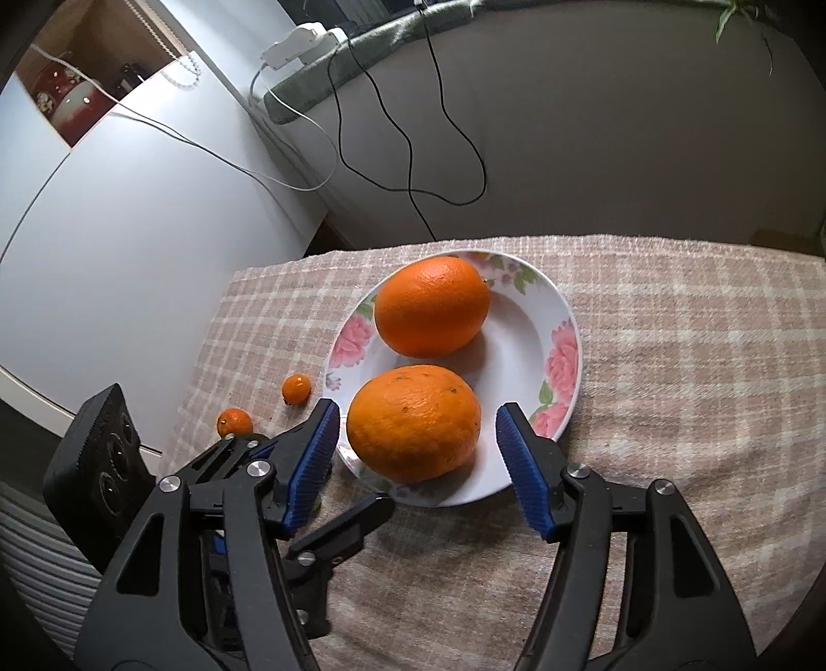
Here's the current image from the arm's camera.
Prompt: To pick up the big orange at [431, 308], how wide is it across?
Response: I'd estimate 7.5 cm.

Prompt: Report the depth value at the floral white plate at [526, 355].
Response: About 19.5 cm from the camera.

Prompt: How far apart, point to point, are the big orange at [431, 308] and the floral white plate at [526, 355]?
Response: My estimate is 6.9 cm.

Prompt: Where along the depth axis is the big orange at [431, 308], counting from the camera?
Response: About 18.4 cm.

